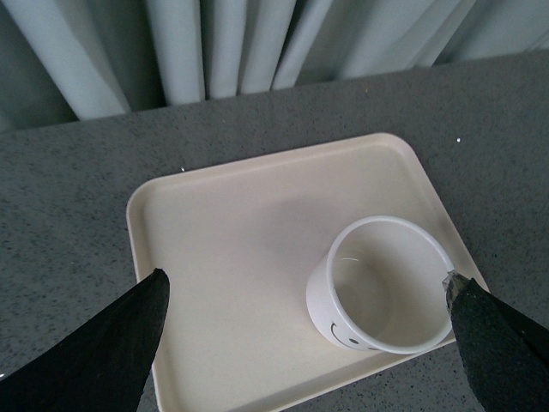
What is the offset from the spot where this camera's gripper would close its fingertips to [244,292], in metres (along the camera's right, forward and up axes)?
(-0.034, 0.199, -0.050)

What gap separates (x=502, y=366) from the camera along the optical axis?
0.079 meters

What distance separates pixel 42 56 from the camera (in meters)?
0.285

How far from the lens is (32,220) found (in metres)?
0.302

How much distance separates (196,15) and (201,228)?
0.185 m

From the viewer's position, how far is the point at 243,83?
383 mm

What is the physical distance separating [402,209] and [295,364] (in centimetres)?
18.9

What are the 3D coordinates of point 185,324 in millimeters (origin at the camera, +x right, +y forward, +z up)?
(-73, 282, -94)

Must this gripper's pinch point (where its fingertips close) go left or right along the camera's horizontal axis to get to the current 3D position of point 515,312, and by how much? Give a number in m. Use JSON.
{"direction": "right", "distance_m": 0.050}

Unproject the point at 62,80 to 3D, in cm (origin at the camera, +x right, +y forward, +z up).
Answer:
(-19.3, 31.0, 12.0)

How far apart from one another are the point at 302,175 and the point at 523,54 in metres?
0.418

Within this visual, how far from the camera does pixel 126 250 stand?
0.302 meters

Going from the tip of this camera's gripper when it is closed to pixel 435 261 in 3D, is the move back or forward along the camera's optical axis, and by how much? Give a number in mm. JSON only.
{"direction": "forward", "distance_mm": 146}

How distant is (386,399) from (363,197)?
186 millimetres

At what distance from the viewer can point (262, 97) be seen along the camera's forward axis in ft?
1.315

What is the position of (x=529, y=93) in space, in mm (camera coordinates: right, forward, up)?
(353, 467, 162)

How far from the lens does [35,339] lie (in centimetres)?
26.1

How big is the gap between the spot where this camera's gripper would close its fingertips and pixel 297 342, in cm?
20.5

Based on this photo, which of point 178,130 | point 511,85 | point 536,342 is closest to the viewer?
point 536,342

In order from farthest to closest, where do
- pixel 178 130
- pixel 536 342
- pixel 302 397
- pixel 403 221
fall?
pixel 178 130
pixel 302 397
pixel 403 221
pixel 536 342

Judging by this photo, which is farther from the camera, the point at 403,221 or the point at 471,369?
the point at 403,221

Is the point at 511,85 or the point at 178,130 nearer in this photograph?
the point at 178,130

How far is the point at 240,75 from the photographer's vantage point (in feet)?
1.227

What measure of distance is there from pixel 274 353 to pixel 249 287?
0.192ft

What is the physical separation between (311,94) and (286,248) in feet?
0.662

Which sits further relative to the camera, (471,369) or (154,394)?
(154,394)

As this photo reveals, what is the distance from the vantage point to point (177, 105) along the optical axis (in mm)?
386
